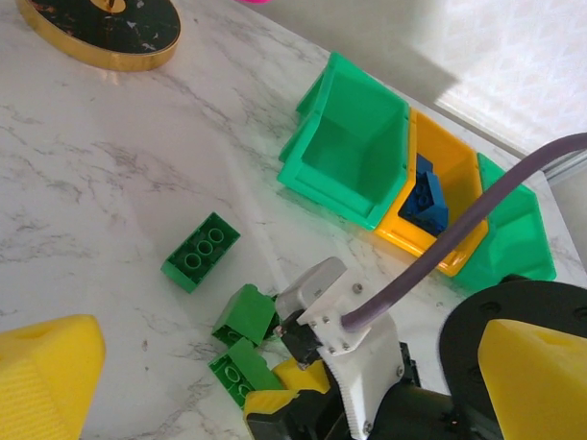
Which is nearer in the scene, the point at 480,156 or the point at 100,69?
the point at 100,69

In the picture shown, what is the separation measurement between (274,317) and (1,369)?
244 mm

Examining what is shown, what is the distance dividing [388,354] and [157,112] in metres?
0.311

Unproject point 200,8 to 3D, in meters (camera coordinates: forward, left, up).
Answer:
(0.489, 0.122, 0.279)

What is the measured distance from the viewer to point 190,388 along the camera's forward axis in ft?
0.888

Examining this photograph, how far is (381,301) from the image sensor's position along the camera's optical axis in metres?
0.162

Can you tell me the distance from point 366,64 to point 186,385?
1.915 feet

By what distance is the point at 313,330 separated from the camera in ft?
0.566

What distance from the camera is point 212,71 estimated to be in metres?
0.444

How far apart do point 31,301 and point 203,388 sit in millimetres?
132

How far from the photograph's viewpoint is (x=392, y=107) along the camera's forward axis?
1.564ft

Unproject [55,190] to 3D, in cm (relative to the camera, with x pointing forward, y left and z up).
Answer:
(28.8, 18.6, 2.3)

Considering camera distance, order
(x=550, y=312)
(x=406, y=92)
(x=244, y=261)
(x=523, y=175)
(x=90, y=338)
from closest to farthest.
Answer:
(x=90, y=338)
(x=550, y=312)
(x=523, y=175)
(x=244, y=261)
(x=406, y=92)

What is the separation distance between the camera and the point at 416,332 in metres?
0.409

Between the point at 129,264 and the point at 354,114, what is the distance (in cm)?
34.1

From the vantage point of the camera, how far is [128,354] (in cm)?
26.0

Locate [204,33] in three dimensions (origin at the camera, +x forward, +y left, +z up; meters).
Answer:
(0.469, 0.112, 0.235)

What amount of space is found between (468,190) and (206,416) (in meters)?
0.398

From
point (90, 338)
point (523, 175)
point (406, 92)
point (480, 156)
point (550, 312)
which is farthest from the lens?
point (406, 92)

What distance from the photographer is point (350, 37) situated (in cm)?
61.3

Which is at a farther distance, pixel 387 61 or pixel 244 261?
pixel 387 61

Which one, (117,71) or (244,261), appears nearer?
(244,261)

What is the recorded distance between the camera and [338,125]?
1.684 ft
